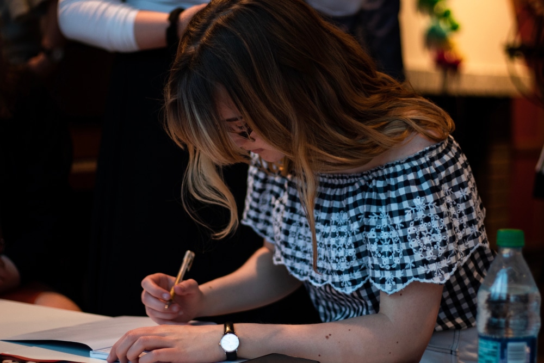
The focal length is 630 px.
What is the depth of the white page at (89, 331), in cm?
106.1
